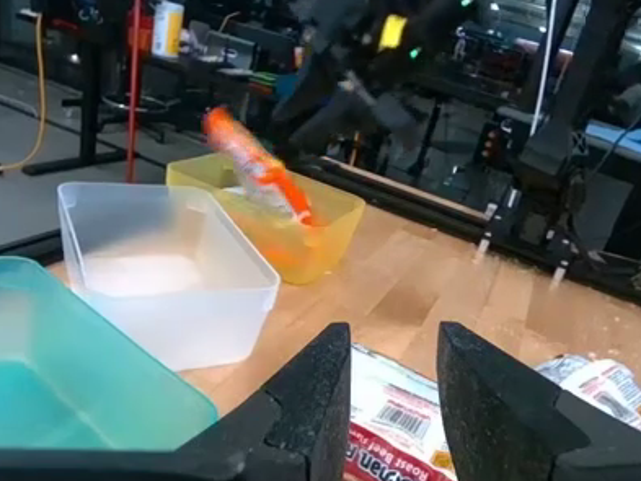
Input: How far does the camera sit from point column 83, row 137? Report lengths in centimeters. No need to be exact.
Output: 295 cm
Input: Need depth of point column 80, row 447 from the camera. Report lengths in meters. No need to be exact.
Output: 0.29 m
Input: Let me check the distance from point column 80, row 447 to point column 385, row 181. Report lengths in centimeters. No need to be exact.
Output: 67 cm
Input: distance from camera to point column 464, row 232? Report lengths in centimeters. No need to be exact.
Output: 76 cm
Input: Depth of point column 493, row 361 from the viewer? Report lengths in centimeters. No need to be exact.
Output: 8 cm
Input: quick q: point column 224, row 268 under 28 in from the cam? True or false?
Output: True
